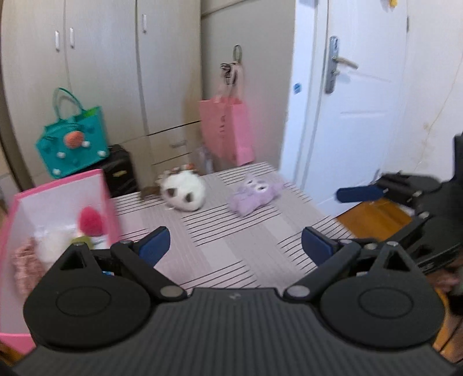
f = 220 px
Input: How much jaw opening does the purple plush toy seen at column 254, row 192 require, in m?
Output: 0.067m.
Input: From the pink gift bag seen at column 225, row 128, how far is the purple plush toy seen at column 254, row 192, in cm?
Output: 54.2cm.
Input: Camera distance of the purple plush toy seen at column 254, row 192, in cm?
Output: 43.1cm.
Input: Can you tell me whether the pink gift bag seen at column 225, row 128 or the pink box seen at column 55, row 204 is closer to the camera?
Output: The pink box.
